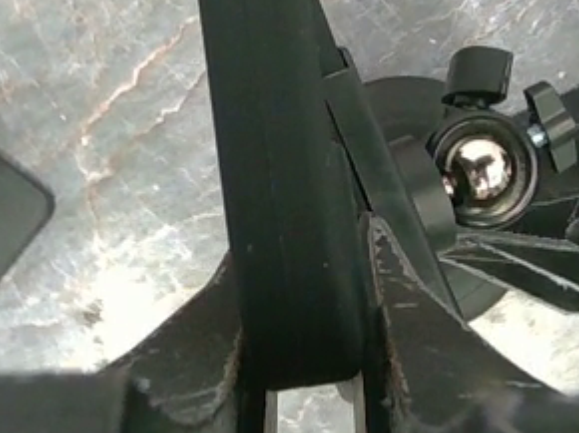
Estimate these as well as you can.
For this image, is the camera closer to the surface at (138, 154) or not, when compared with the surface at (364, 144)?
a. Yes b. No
b. No
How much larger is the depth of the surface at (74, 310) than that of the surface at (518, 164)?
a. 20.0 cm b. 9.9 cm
b. 9.9 cm
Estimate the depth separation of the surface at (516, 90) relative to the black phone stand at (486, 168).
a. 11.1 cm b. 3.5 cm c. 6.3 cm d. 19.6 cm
a. 11.1 cm
